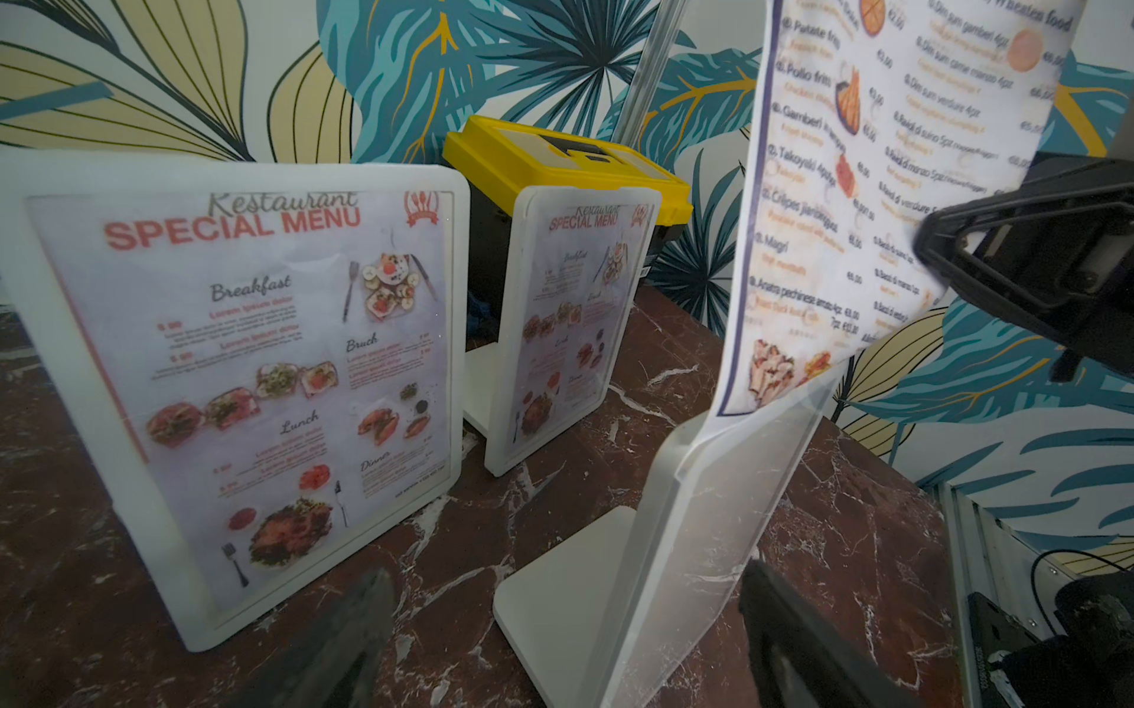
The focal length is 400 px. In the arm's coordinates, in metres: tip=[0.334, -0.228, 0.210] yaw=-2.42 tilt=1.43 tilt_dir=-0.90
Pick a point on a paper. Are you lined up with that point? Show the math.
Paper: pixel (257, 308)
Going straight down, the gripper lands: below the image
Gap right in the image ≈ -0.127 m
Gap up in the image ≈ 0.097 m
Image right, in the arm's axes = (cos(yaw), sin(yaw)) = (cos(-2.42), sin(-2.42)) = (-0.751, -0.661)
Image up, in the arm's axes = (-sin(yaw), cos(yaw)) = (0.661, -0.751)
Move = gap right × image right + gap up × image up = -0.127 × (-0.751, -0.661) + 0.097 × (0.661, -0.751) = (0.159, 0.011) m
Goal = tip + move = (0.334, -0.228) + (0.159, 0.011) = (0.493, -0.217) m
Distance to move = √(0.159² + 0.011²) = 0.159 m
Lined up (within 0.02 m)? 0.159 ≥ 0.02, so no
